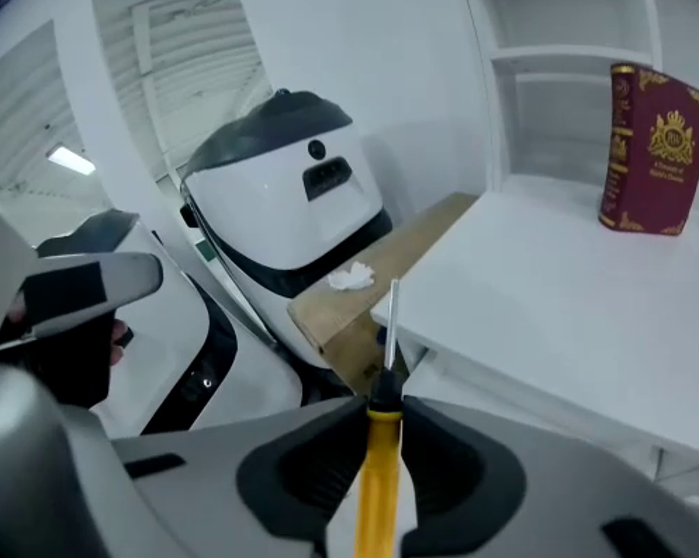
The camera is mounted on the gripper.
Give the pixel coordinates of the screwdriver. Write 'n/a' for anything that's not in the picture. (379,482)
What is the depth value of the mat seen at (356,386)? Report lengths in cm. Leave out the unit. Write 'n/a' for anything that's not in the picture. n/a
